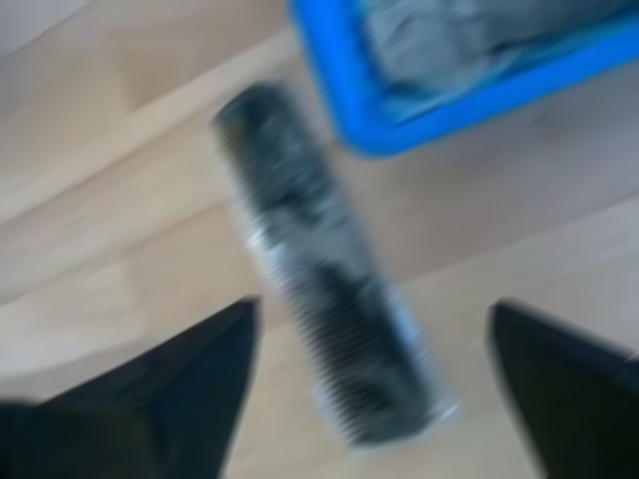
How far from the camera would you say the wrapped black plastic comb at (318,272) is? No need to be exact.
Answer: That's 6 in.
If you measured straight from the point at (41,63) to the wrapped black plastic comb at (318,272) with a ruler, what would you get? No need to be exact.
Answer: I'd say 6 in.
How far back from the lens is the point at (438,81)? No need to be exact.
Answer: About 4 in.
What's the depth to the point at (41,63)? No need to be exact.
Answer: Maybe 7 in.
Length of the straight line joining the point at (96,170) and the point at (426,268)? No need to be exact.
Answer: 5 in or so.
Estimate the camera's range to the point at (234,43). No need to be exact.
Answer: 6 in from the camera.
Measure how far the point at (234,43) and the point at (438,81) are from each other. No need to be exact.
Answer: Somewhere around 3 in.
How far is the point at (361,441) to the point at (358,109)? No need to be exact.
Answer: roughly 4 in
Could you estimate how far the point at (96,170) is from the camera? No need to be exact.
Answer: I'd say 7 in.
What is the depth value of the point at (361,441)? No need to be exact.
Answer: Roughly 6 in.
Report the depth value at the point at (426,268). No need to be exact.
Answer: I'd estimate 5 in.
